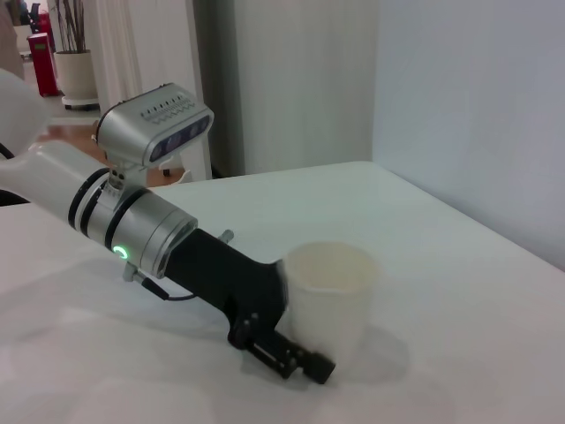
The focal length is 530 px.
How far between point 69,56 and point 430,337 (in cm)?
329.1

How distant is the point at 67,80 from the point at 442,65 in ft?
10.225

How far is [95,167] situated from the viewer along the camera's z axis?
1.321ft

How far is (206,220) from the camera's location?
0.663 m

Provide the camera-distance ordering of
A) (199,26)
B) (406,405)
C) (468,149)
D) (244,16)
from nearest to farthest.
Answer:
(406,405) → (468,149) → (244,16) → (199,26)

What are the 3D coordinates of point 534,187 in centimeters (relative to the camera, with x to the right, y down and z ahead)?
(25.9, -2.7, 56.9)

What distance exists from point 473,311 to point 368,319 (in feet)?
0.313

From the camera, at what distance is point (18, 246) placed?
59.9 centimetres

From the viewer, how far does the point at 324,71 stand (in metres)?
1.165

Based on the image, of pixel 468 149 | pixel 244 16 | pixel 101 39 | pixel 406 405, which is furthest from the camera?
pixel 101 39

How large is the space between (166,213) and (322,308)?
137 mm

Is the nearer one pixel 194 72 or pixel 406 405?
pixel 406 405

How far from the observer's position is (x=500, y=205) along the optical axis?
620 millimetres

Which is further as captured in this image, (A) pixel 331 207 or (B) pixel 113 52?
(B) pixel 113 52

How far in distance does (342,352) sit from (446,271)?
199mm

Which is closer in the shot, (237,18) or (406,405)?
(406,405)

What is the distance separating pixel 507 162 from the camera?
1.967 ft

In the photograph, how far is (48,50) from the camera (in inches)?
133.85

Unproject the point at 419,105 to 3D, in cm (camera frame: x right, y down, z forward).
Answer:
(17.9, -14.7, 73.0)

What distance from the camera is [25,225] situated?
25.54 inches

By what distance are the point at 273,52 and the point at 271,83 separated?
0.089 meters

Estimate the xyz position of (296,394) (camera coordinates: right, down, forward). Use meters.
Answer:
(0.005, 0.129, 0.384)

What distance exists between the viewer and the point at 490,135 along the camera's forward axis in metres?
0.616
